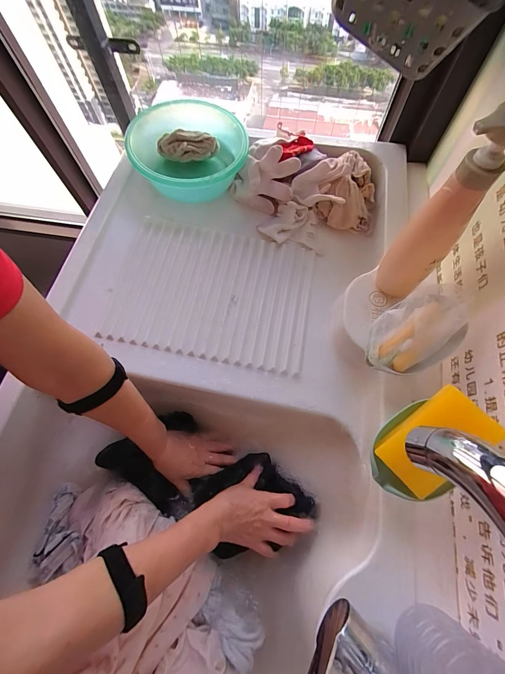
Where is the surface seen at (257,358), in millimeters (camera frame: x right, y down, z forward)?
(8, 34, 468)

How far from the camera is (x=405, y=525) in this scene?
0.364m

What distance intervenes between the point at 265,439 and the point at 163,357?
22.9 cm

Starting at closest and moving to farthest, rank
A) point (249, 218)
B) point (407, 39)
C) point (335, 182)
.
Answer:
point (407, 39) < point (335, 182) < point (249, 218)

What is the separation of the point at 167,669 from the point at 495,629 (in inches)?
15.08

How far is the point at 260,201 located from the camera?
0.576 meters

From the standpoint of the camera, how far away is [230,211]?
61.6 cm

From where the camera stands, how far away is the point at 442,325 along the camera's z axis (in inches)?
13.50

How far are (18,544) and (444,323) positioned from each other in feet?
2.153

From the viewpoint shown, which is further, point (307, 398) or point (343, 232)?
point (343, 232)

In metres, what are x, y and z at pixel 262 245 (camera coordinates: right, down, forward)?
(0.018, -0.172, 0.551)

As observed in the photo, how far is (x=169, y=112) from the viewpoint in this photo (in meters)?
0.654

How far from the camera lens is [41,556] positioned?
17.41 inches

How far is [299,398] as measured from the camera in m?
0.455

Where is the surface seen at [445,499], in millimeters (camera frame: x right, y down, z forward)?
(236, 198, 356)

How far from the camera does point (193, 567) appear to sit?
1.422 ft

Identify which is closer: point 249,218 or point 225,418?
point 225,418

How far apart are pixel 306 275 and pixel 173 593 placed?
1.751ft

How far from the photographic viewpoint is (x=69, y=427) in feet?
1.604

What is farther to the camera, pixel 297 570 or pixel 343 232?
pixel 343 232

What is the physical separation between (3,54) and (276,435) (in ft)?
3.314

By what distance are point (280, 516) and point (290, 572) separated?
8.2 centimetres

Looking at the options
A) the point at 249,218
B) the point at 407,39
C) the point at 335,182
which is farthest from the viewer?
the point at 249,218
